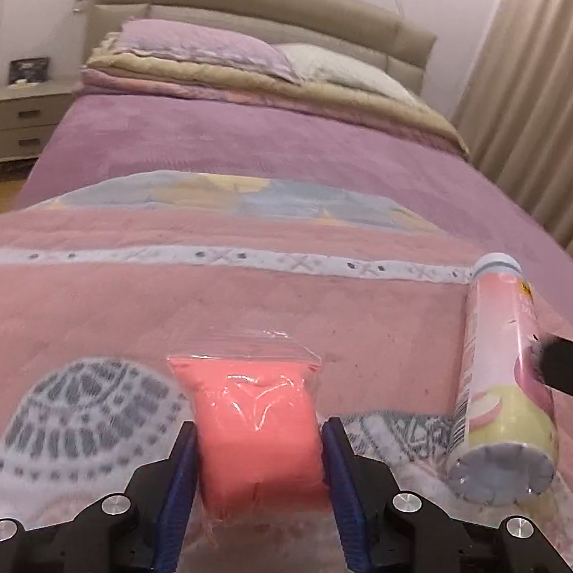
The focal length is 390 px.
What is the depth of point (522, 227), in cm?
112.1
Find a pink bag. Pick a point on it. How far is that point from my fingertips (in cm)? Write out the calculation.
Where the fingertips would meet: pixel (263, 437), depth ≈ 13.1 cm
Pink bag: pixel (257, 423), depth ≈ 11.3 cm
Ahead = object depth - fingertip depth = 11.3 - 13.1 = -1.8 cm
Right of the fingertips ≈ -0.2 cm
Down from the fingertips ≈ -0.9 cm
Distance = sqrt(ahead^2 + right^2 + down^2) = sqrt((-1.8)^2 + (-0.2)^2 + (-0.9)^2) = 2.0 cm
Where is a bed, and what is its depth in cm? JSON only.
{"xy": [239, 142], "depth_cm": 89.1}
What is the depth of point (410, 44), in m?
1.642
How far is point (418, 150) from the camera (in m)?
1.366
